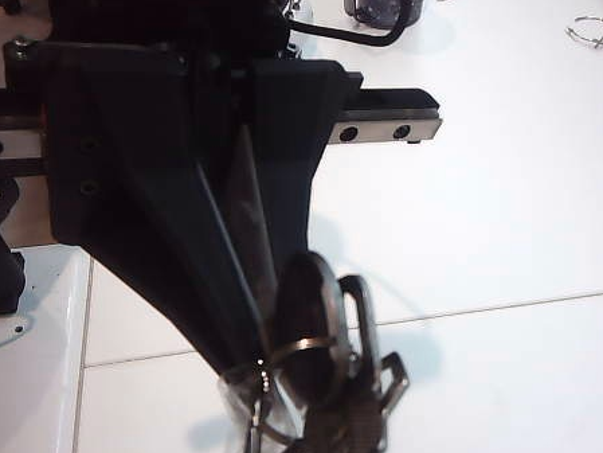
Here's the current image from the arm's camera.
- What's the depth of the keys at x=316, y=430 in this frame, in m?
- 0.110 m
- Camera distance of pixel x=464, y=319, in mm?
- 458 mm
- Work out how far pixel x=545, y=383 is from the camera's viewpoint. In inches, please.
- 16.6 in
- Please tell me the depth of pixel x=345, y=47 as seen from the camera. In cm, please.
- 68.9 cm
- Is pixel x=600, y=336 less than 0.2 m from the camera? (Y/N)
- N
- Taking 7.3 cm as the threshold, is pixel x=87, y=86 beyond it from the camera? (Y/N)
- Y
